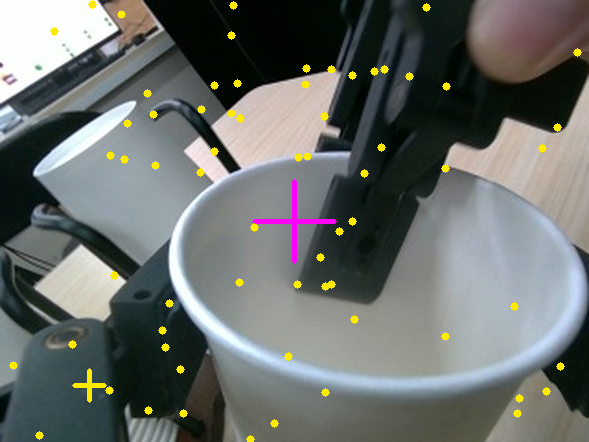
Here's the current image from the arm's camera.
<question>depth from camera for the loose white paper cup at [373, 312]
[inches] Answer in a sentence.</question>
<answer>Its depth is about 4.5 inches.</answer>
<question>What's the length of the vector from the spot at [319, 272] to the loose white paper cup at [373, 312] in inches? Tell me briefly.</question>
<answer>approx 1.1 inches</answer>
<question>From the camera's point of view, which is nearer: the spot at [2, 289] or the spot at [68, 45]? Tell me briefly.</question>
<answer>the spot at [2, 289]</answer>
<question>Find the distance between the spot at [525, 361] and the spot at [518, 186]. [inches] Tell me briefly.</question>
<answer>About 8.3 inches apart.</answer>
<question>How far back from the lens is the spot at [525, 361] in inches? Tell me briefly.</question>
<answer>About 2.0 inches from the camera.</answer>
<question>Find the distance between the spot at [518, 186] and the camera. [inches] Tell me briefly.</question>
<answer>Estimated at 9.1 inches.</answer>
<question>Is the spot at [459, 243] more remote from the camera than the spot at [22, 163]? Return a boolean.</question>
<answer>False</answer>
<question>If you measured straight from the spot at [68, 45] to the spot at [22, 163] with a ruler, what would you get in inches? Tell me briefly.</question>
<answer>Looks like 40.0 inches.</answer>
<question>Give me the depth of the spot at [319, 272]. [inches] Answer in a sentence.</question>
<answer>I'd say 3.8 inches.</answer>
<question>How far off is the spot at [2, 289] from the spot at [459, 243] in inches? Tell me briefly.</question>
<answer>approx 6.1 inches</answer>
